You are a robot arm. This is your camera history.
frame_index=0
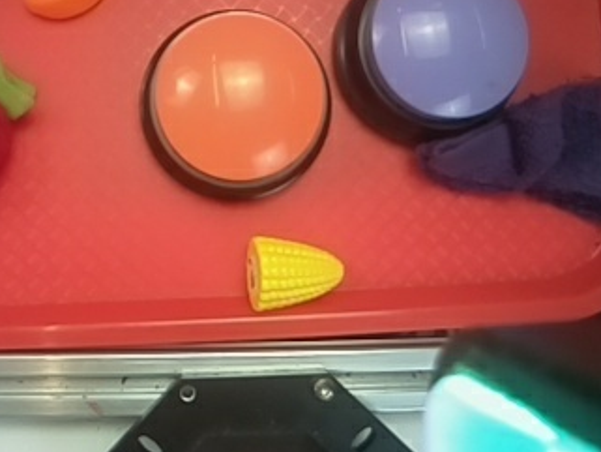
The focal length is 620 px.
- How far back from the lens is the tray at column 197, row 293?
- 11.3 in.
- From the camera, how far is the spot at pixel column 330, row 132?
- 11.8 in.
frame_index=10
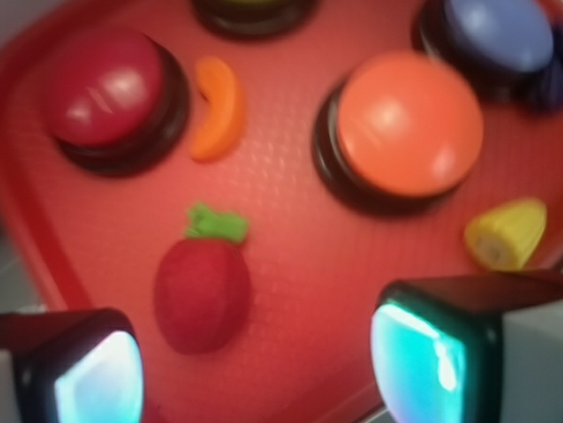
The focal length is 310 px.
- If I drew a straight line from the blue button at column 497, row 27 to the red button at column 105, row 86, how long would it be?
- 8.2 in.
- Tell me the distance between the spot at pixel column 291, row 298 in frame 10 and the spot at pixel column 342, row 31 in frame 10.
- 6.5 in.
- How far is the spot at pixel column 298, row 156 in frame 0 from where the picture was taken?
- 10.5 in.
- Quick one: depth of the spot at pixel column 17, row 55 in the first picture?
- 10.8 in.
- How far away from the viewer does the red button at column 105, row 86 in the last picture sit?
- 5.8 in.
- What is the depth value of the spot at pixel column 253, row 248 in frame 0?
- 10.9 in.
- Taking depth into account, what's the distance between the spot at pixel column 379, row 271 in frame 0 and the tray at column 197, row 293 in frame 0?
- 3.4 in.
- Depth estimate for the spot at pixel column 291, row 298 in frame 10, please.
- 6.6 in.
